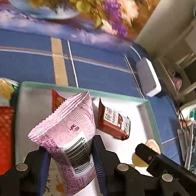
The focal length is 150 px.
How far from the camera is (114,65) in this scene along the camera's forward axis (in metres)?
0.41

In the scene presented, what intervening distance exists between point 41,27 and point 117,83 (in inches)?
9.07

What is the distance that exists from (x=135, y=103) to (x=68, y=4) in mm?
279

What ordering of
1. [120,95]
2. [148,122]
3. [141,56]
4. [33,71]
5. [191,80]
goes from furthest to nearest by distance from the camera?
[191,80] > [141,56] > [148,122] > [120,95] > [33,71]

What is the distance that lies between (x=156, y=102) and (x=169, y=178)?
0.41 m

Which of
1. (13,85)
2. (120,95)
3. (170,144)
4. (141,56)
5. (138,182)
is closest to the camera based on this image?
(138,182)

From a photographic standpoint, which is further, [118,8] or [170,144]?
[170,144]

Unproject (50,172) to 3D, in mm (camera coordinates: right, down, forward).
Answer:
(-60, 100, 176)

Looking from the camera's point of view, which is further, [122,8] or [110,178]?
[122,8]

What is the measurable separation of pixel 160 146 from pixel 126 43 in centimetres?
30.1

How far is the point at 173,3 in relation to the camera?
43.9cm

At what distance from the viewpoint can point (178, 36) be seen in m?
0.59

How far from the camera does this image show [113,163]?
8.7 cm

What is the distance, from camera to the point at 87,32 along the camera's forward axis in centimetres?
36.3

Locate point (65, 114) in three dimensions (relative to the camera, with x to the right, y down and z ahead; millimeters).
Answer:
(-23, 12, 108)

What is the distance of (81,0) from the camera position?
0.947 feet

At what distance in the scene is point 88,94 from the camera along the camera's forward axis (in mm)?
137

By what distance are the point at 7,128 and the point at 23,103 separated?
5.6 cm

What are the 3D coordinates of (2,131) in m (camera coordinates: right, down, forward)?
(-0.120, 0.043, 0.162)

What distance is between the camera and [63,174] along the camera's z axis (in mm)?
118

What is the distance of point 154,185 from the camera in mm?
71

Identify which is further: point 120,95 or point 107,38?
point 107,38

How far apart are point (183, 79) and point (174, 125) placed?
0.50m
